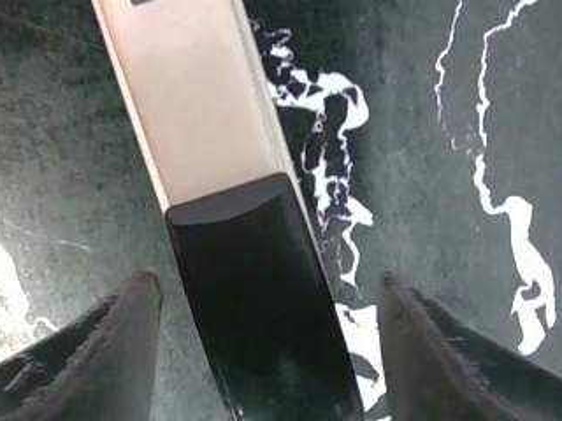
proximity winner point column 288, row 346 vs point column 34, row 20	point column 288, row 346
depth at point column 288, row 13	173 millimetres
farther item, point column 285, row 400 vs point column 483, row 372	point column 285, row 400
